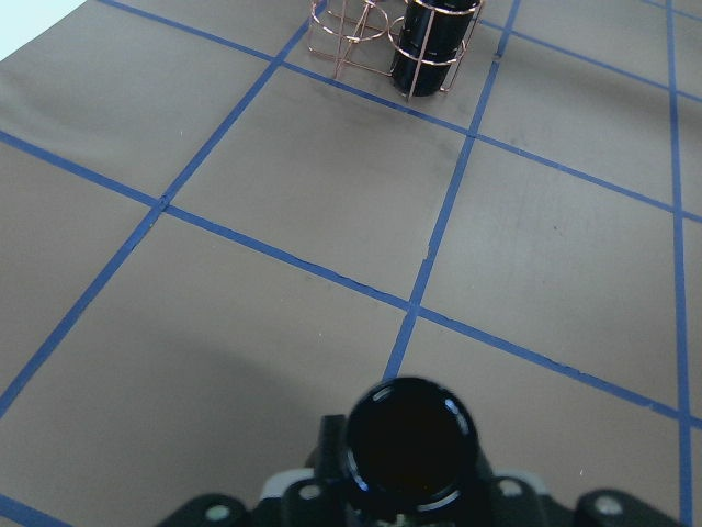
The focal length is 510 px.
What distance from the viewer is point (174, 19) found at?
1.982 ft

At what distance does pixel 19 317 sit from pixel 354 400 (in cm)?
25.6

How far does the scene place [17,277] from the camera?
0.39 m

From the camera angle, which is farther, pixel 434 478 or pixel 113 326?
pixel 113 326

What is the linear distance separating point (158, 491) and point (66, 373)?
108mm

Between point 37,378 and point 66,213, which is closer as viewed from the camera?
point 37,378

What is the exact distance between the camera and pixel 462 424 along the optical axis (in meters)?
0.12

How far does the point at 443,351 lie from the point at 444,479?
307mm

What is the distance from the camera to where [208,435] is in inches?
13.81

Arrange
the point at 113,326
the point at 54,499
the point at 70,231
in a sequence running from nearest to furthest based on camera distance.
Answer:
the point at 54,499
the point at 113,326
the point at 70,231

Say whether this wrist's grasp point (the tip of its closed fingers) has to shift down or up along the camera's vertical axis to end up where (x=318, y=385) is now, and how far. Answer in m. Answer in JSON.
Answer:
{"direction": "down", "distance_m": 0.035}

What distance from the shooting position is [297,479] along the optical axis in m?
0.12

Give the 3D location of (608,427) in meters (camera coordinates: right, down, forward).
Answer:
(0.200, 0.131, 0.402)

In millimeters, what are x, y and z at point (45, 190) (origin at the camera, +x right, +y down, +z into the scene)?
(-270, -63, 440)

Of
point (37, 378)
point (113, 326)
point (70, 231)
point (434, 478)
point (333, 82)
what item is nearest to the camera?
point (434, 478)

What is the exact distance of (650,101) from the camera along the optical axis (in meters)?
0.67

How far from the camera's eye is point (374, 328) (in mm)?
417

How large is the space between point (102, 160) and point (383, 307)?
29.2 cm

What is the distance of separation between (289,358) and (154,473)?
11.9cm

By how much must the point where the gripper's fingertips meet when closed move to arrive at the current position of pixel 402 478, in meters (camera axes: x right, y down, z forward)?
(-0.002, -0.011, -0.048)

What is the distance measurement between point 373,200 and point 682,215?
0.35 meters

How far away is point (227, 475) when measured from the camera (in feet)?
1.11

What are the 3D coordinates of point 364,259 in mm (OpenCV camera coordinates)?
(8, -3, 454)

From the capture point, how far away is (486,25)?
0.71 metres

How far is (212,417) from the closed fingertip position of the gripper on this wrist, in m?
0.23

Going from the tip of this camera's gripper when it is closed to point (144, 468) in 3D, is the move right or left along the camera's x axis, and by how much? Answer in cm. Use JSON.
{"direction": "left", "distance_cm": 15.1}
